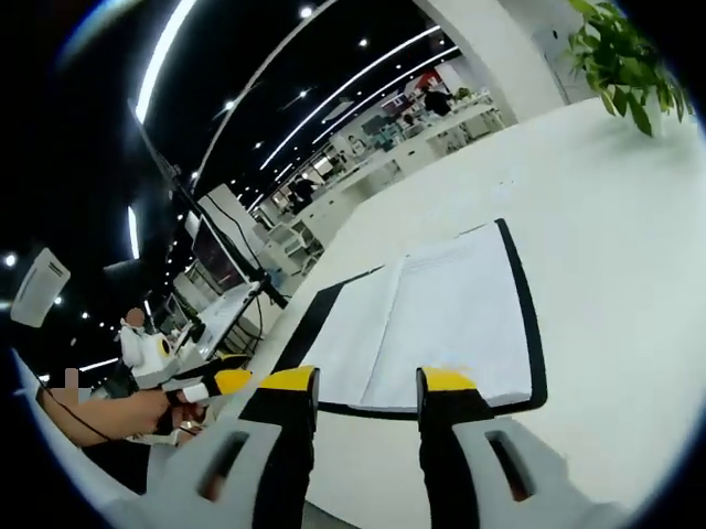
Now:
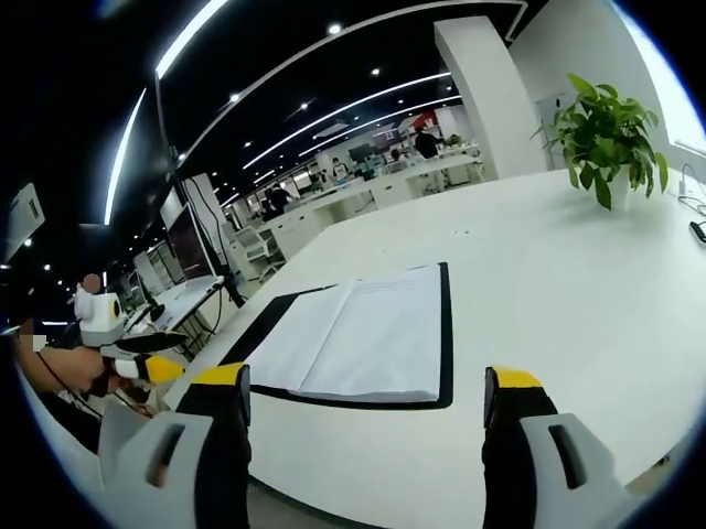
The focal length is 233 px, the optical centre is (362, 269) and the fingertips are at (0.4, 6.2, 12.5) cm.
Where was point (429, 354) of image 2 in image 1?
[513, 336]
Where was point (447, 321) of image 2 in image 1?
[522, 289]
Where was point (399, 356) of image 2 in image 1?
[477, 344]
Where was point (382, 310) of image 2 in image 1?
[444, 287]
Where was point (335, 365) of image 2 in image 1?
[401, 364]
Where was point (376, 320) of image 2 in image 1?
[440, 300]
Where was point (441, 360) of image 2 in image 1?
[527, 342]
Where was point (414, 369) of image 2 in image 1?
[498, 360]
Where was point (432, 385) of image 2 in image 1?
[524, 378]
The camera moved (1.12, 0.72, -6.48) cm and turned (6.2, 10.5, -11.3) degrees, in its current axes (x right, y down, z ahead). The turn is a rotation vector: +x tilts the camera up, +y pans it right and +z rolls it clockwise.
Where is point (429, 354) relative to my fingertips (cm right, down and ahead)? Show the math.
Match in image 1: (513, 336)
Lens distortion: too large to triangulate
Estimated depth ≈ 26.6 cm
Right of the camera ≈ 8.3 cm
Down from the camera ≈ 10.5 cm
From the fingertips = (right, down, depth) - fingertips = (8.3, 10.5, 26.6) - (0.4, 6.2, 12.5) = (7.9, 4.3, 14.1) cm
If I closed now, would that point be between the fingertips? no
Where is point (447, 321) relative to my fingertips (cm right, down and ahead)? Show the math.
Match in image 1: (522, 289)
Lens distortion: too large to triangulate
Estimated depth ≈ 31.8 cm
Right of the camera ≈ 12.4 cm
Down from the camera ≈ 7.6 cm
From the fingertips = (right, down, depth) - fingertips = (12.4, 7.6, 31.8) - (0.4, 6.2, 12.5) = (12.0, 1.4, 19.3) cm
If I closed now, would that point be between the fingertips? no
